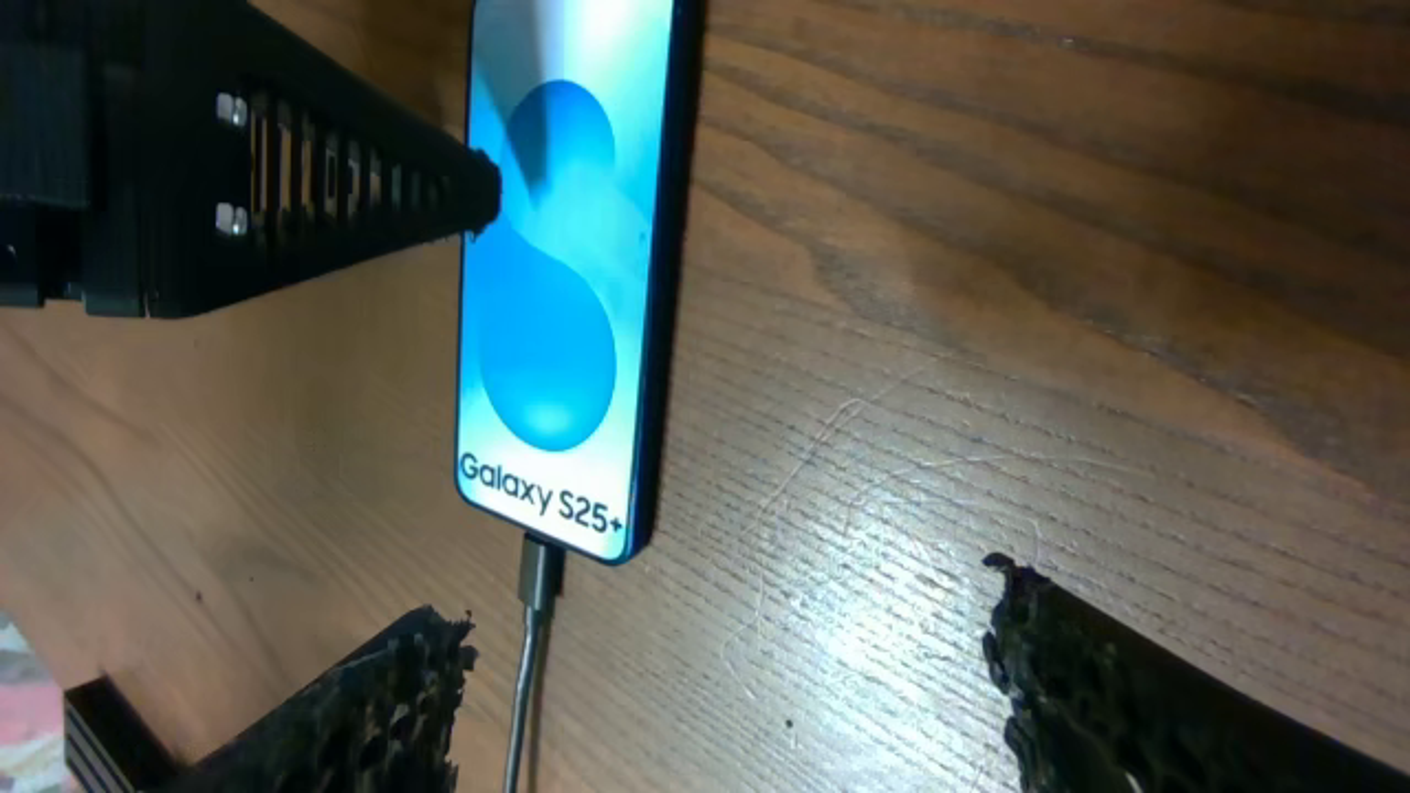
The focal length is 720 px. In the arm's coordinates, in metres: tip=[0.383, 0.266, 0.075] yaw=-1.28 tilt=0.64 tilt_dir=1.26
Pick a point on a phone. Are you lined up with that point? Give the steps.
Phone: at (584, 64)
Going straight down, the gripper lands at: (888, 519)
Error right in the picture ≈ -0.078 m
Error up in the picture ≈ 0.113 m
Picture right, in the arm's axes = (cos(yaw), sin(yaw)) = (cos(-1.28), sin(-1.28)) = (0.287, -0.958)
Picture up, in the arm's axes = (-sin(yaw), cos(yaw)) = (0.958, 0.287)
Move = error right × picture right + error up × picture up = -0.078 × (0.287, -0.958) + 0.113 × (0.958, 0.287) = (0.086, 0.107) m
Target = tip + move = (0.383, 0.266) + (0.086, 0.107) = (0.469, 0.373) m
Length of the move = √(0.086² + 0.107²) = 0.137 m
Lined up (within 0.02 m)? 0.137 ≥ 0.02, so no
